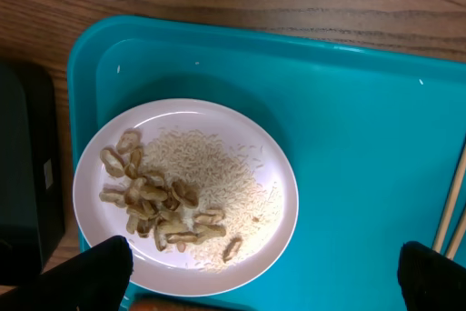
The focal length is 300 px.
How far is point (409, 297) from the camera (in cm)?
9.0
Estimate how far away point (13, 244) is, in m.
0.27
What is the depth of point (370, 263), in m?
0.31
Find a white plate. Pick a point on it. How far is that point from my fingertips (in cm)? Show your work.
Where the fingertips would meet: pixel (263, 252), depth ~ 9.5 cm
White plate: pixel (165, 275), depth ~ 27.9 cm
Forward = object depth - fingertip depth = 27.9 - 9.5 = 18.4 cm
Right of the fingertips ~ -9.5 cm
Down from the fingertips ~ 8.7 cm
Straight-line distance = sqrt(forward**2 + right**2 + down**2) = sqrt(18.4**2 + (-9.5)**2 + 8.7**2) = 22.5 cm
